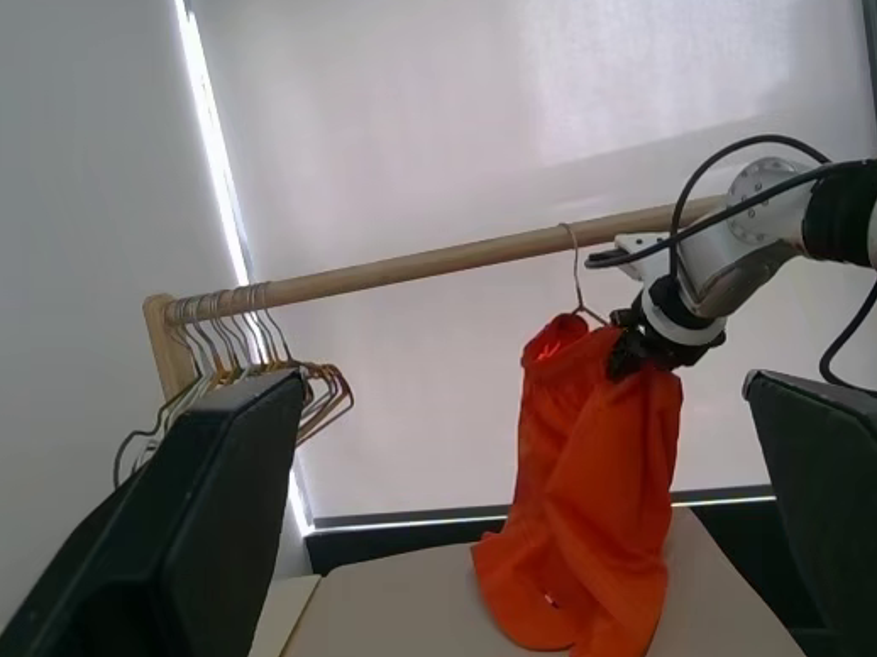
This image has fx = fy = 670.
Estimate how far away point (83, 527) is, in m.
0.066
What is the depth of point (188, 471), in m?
0.070
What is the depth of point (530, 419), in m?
0.735
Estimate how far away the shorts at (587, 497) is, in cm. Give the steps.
Real span ~ 25.1 cm
Opposite edges: (549, 650), (620, 373)
Span in pixels = sqrt((620 - 549)**2 + (650 - 373)**2) = 286 px
Distance = focal length * real span / span in pixels = 670 * 25.1 / 286 = 58.8 cm
